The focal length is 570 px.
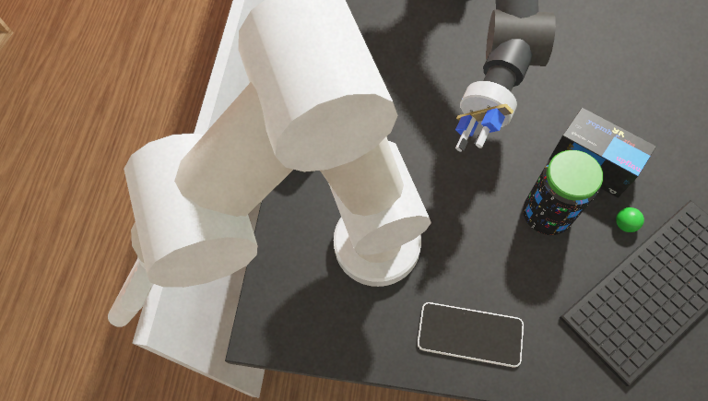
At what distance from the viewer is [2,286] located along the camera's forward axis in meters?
1.61

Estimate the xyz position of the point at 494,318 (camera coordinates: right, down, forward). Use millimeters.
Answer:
(216, 182, 875)

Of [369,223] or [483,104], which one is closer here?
[369,223]

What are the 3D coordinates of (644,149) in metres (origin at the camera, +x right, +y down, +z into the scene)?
(0.456, -0.079, 0.902)

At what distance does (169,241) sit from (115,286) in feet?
4.05

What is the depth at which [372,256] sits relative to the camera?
0.87 m

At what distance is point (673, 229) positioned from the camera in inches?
36.04

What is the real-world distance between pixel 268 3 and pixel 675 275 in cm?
75.8

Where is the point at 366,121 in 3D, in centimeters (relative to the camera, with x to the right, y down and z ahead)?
(1.0, -6.5, 46.7)

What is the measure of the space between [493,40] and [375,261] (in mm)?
375

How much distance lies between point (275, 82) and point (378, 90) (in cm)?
8.2

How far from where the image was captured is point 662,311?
86.2 cm

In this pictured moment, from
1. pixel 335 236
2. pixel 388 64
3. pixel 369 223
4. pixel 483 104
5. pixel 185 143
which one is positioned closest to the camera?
pixel 185 143

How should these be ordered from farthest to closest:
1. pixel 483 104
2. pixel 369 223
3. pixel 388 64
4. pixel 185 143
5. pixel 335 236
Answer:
pixel 388 64
pixel 335 236
pixel 483 104
pixel 369 223
pixel 185 143

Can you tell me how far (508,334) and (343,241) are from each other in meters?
0.29

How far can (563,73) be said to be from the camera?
41.88 inches

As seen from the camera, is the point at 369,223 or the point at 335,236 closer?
the point at 369,223

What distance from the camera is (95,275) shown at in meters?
1.62

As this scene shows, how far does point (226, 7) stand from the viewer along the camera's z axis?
79.06 inches

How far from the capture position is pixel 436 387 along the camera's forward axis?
845mm

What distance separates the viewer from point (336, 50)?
0.45 metres

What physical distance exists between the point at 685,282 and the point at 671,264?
3.3cm
